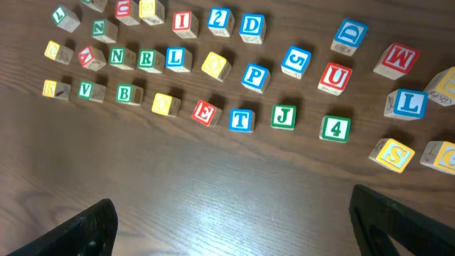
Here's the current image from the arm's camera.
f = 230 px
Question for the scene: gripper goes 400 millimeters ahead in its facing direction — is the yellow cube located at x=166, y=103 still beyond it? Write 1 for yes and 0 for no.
0
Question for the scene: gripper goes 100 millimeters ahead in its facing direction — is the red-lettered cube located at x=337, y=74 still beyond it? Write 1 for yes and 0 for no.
1
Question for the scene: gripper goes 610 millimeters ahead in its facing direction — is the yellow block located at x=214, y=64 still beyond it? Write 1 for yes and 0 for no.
0
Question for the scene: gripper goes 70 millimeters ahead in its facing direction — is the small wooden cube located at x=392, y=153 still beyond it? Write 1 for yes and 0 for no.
1
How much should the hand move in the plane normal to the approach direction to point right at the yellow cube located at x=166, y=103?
In gripper coordinates, pointing the fingers straight at the yellow cube located at x=166, y=103 calls for a shift of 91 millimeters to the left and 42 millimeters down.
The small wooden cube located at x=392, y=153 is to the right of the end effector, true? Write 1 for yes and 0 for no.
1
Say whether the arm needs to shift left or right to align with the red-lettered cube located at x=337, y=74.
The answer is right.
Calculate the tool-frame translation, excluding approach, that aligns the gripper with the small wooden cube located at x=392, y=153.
You'd move 193 millimeters to the right and 67 millimeters down.
